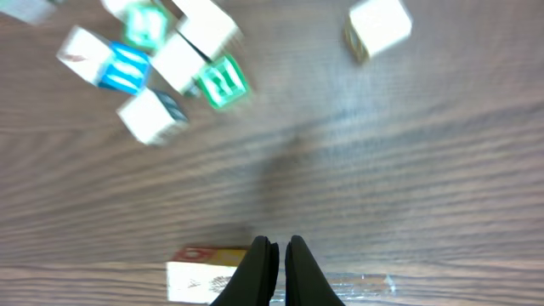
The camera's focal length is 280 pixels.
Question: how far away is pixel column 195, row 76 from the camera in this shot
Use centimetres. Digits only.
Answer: 19.5

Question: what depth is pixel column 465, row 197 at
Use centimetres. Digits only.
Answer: 20.4

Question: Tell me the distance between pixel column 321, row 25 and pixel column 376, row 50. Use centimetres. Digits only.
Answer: 5.3

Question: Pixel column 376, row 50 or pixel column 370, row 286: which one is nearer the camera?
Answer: pixel column 376, row 50

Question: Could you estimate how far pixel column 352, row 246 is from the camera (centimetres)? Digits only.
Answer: 21.7

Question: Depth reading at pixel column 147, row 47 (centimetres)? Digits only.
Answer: 19.9

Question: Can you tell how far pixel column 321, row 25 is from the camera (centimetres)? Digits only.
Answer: 21.0

